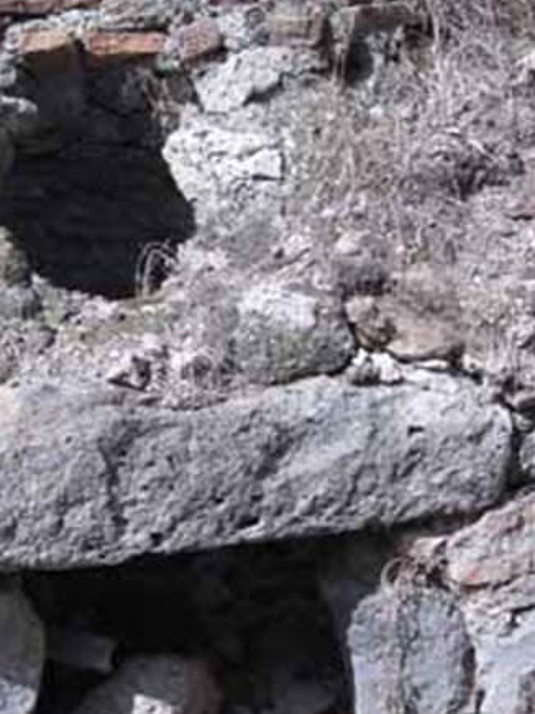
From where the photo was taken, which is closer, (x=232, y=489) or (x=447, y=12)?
(x=232, y=489)

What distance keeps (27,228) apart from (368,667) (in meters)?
1.58

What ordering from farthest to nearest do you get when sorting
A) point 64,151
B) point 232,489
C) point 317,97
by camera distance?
point 64,151 → point 317,97 → point 232,489

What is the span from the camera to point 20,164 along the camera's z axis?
4.34m

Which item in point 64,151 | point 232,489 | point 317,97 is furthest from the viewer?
point 64,151

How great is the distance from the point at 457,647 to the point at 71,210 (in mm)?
1640

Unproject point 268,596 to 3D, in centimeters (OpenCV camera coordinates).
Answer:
(0, 46, 366)

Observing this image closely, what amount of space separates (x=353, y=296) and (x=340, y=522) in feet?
1.25

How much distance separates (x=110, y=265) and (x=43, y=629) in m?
1.38

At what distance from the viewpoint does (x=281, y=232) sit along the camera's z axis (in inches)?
134

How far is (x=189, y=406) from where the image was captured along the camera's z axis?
3.03 meters

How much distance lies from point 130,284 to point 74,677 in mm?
1189

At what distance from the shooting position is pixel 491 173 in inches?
138

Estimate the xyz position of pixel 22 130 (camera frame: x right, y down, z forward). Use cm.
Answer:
(-49, -45, 378)

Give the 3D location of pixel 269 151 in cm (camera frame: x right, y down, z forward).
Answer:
(0, -38, 354)

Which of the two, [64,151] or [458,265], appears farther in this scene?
[64,151]

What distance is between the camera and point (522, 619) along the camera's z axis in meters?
3.26

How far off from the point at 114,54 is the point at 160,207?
613 mm

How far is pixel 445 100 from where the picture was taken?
3.61 m

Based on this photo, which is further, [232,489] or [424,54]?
[424,54]

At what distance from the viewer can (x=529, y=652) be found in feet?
10.7

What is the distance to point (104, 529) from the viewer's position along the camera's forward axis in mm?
2976

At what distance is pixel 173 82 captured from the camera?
3.83 m
